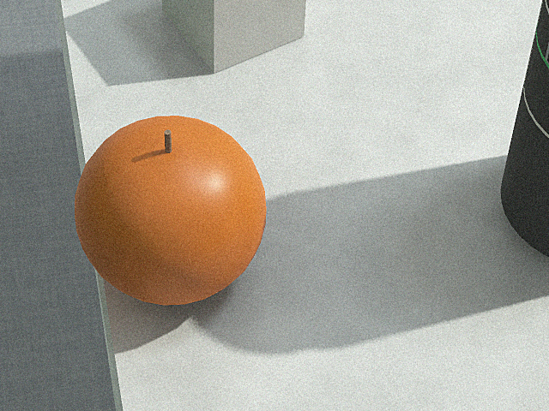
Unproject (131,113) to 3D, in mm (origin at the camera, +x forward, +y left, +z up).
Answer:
(652, 63, 41)

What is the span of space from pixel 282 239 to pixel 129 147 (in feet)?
0.295

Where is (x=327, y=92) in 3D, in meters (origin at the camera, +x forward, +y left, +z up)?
(0.664, -0.024, 0.051)

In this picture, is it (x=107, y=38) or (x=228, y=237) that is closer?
(x=228, y=237)

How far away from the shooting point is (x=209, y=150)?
1.803ft

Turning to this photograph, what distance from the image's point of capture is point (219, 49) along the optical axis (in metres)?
0.659

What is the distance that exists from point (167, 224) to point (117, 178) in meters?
0.026

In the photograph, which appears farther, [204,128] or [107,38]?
[107,38]

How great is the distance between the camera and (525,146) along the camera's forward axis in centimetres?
57.6

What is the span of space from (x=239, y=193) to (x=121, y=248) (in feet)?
0.159

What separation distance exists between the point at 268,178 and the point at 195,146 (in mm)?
86

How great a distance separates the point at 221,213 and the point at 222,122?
115mm

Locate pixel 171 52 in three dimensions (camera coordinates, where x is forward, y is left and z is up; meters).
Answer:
(0.678, 0.047, 0.071)

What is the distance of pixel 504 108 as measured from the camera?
66.1 cm

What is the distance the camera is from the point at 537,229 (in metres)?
0.593

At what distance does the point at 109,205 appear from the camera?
542 millimetres

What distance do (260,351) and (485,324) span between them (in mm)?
91

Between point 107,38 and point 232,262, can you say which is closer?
point 232,262

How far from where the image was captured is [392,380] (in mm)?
565

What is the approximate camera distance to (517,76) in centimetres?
67.4

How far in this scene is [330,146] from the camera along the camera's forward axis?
0.643 meters
